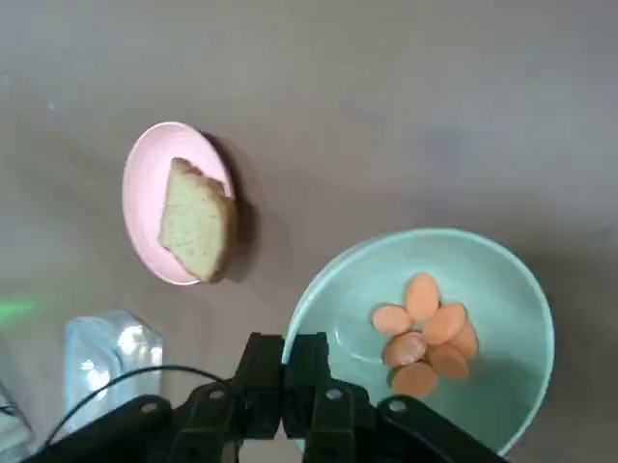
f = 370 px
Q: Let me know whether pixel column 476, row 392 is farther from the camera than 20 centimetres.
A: no
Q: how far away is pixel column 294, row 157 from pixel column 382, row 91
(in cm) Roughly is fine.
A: 11 centimetres
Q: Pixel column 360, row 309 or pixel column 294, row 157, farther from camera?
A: pixel column 294, row 157
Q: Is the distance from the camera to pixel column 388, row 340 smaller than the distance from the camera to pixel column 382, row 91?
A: yes
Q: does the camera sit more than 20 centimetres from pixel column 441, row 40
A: yes
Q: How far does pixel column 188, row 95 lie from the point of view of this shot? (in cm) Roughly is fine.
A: 46 centimetres
